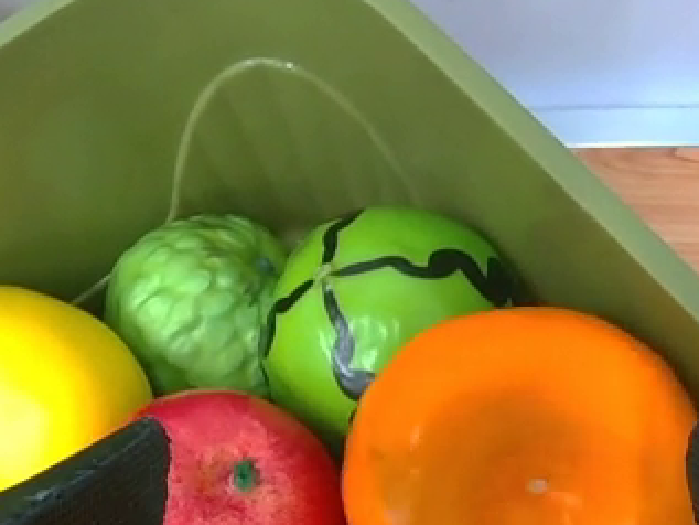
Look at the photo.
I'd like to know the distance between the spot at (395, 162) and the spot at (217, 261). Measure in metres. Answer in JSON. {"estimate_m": 0.067}
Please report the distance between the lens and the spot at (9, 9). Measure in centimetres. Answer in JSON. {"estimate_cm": 37.9}
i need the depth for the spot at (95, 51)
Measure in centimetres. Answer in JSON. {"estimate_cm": 25.9}
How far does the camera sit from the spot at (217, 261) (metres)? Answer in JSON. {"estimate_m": 0.286}
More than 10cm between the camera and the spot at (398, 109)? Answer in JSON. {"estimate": true}
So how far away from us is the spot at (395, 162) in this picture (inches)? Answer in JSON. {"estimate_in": 11.0}
